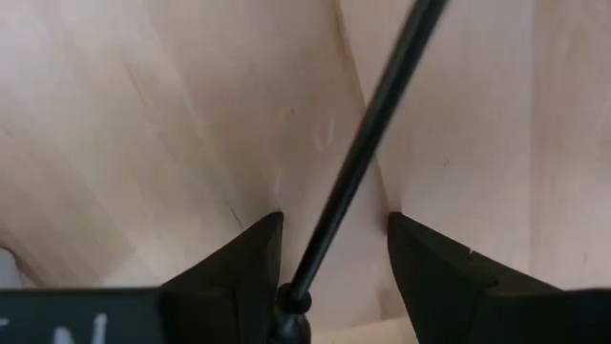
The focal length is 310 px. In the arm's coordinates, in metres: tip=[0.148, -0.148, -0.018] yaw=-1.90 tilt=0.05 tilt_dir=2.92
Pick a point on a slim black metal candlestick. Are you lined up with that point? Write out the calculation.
Slim black metal candlestick: pixel (368, 143)
Where the gripper would land: (336, 228)
Gap right in the picture ~ 0.009 m
Gap up in the picture ~ 0.032 m
Picture right, in the arm's axes = (cos(yaw), sin(yaw)) = (cos(-1.90), sin(-1.90)) = (-0.323, -0.946)
Picture up, in the arm's axes = (-sin(yaw), cos(yaw)) = (0.946, -0.323)
Move = gap right * picture right + gap up * picture up = 0.009 * (-0.323, -0.946) + 0.032 * (0.946, -0.323) = (0.027, -0.019) m
Goal = tip + move = (0.148, -0.148) + (0.027, -0.019) = (0.175, -0.167) m
Distance to move = sqrt(0.027**2 + (-0.019)**2) = 0.033 m
Lined up (within 0.02 m)? 0.033 >= 0.02, so no
